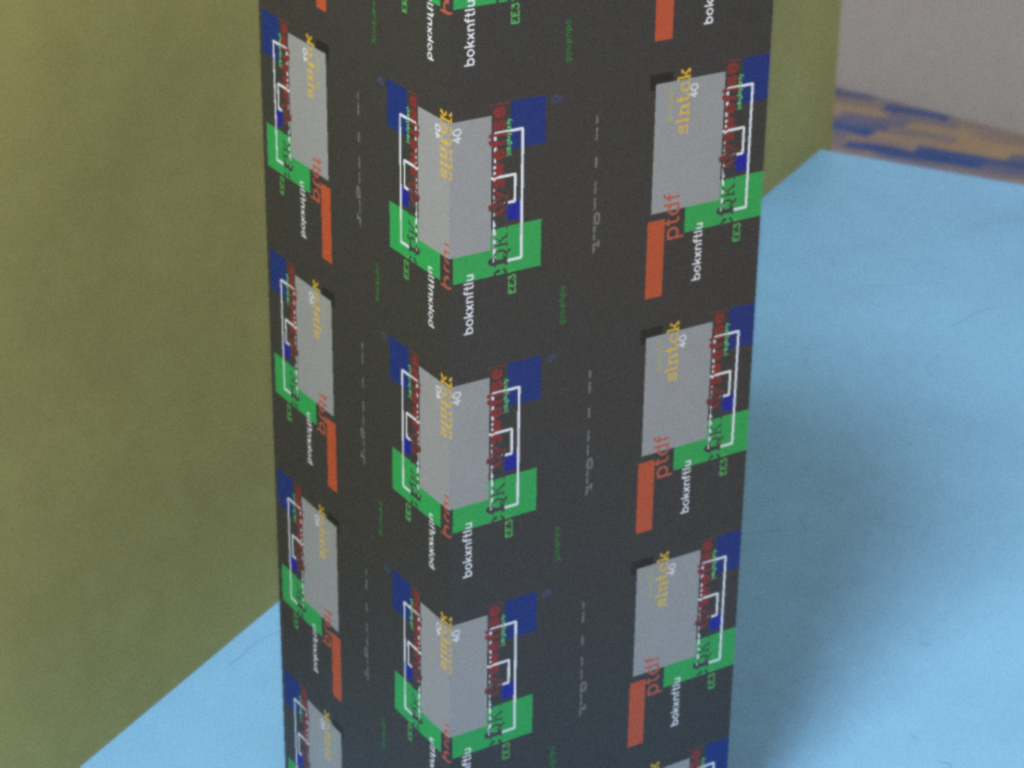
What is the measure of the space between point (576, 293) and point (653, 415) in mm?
35

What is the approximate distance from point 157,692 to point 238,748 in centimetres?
2.9

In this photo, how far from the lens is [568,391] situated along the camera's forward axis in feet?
1.460

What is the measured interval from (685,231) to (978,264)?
0.405 metres

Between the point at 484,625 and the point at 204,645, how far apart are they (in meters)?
0.150

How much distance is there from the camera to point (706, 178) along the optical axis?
0.443m

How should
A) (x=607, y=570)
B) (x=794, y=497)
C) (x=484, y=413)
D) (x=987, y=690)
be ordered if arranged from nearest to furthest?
1. (x=484, y=413)
2. (x=607, y=570)
3. (x=987, y=690)
4. (x=794, y=497)

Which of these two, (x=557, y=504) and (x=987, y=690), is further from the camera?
(x=987, y=690)

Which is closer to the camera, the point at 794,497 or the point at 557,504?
the point at 557,504

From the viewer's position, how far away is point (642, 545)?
47.0cm

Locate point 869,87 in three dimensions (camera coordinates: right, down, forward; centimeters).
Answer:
(59.2, -49.1, 393.6)

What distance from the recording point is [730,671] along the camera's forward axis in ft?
1.632

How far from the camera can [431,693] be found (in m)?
0.464

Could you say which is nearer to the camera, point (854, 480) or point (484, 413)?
point (484, 413)

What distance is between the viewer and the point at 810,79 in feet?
2.974

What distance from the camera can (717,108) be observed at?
1.439 feet

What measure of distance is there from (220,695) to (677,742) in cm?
13.1

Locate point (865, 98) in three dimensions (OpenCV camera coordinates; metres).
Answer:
(0.584, -0.471, 3.923)

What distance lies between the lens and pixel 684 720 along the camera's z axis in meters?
0.496

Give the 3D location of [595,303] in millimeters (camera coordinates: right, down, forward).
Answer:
(15, -15, 440)

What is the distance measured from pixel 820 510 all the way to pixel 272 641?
16.3cm

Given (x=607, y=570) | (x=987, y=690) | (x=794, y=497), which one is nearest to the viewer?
(x=607, y=570)

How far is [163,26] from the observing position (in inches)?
20.32
